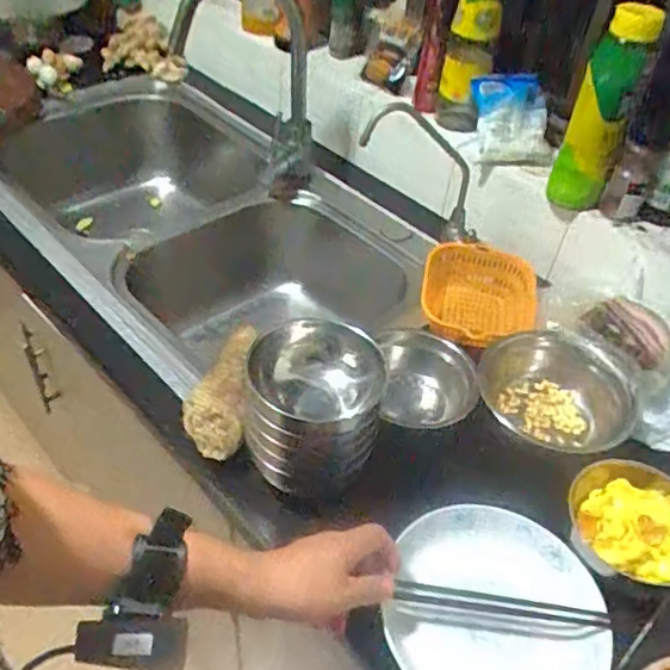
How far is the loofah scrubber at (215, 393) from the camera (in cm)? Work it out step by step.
Edge pixels: (238, 327), (221, 461)
Physical span ≈ 14.4 cm
Span in the image = √((238 − 221)² + (461 − 327)²) = 135 px
Focal length ≈ 670 px
Depth = focal length × physical span ÷ span in the image = 670 × 14.4 ÷ 135 = 71.5 cm
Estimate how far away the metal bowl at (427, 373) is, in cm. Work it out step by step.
Edge pixels: (382, 397), (479, 397)
Physical span ≈ 11.2 cm
Span in the image = 479 − 382 = 97 px
Depth = focal length × physical span ÷ span in the image = 670 × 11.2 ÷ 97 = 77.4 cm
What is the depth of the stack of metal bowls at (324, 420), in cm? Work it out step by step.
Edge pixels: (317, 318), (317, 501)
Physical span ≈ 17.2 cm
Span in the image = 501 − 318 = 183 px
Depth = focal length × physical span ÷ span in the image = 670 × 17.2 ÷ 183 = 63.0 cm
